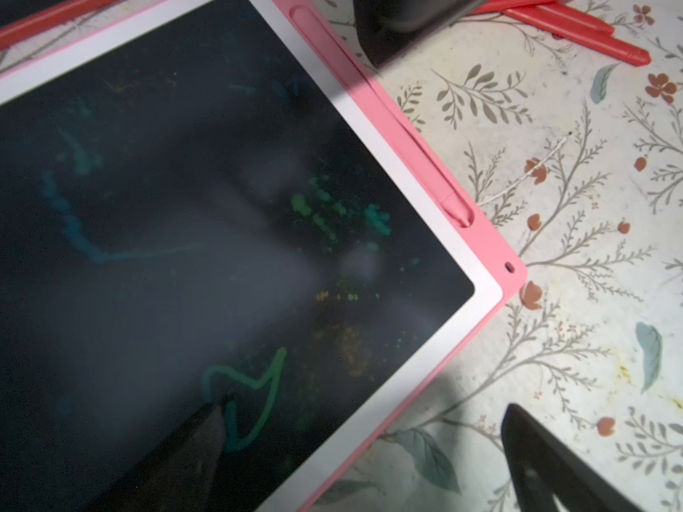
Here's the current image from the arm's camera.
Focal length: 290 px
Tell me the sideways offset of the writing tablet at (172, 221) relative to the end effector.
0.070 metres left
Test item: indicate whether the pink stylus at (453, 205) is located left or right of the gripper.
Right
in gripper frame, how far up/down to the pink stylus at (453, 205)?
0.050 metres up
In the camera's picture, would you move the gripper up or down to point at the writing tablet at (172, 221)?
Up
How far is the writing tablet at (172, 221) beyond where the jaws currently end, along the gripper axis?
About 0.039 metres
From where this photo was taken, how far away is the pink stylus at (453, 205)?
About 0.125 metres
